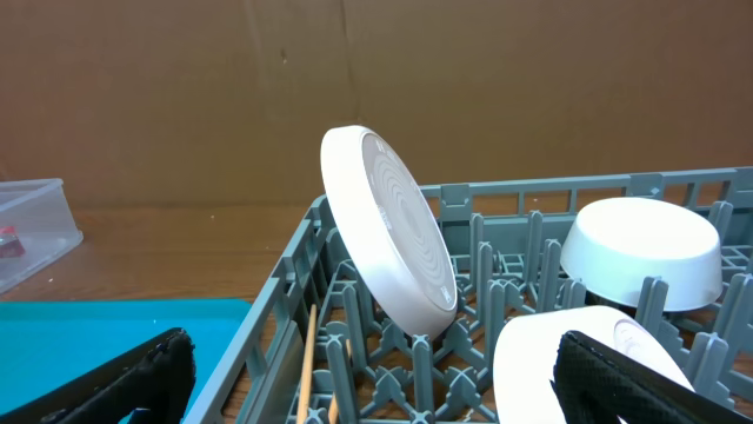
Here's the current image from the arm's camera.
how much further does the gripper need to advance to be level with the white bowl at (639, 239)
0.185 m.

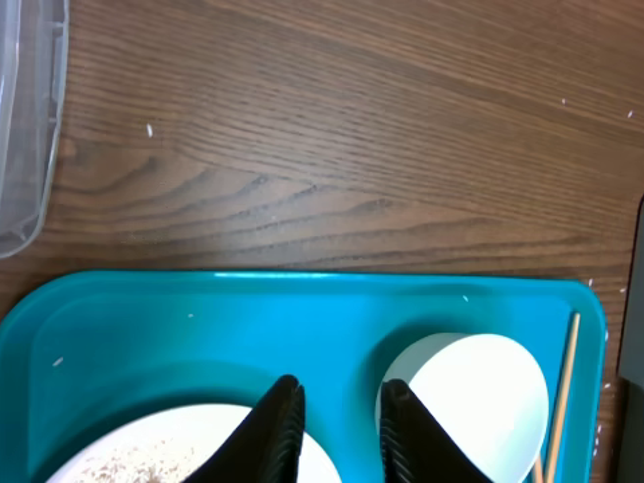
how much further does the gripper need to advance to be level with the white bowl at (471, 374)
0.133 m.

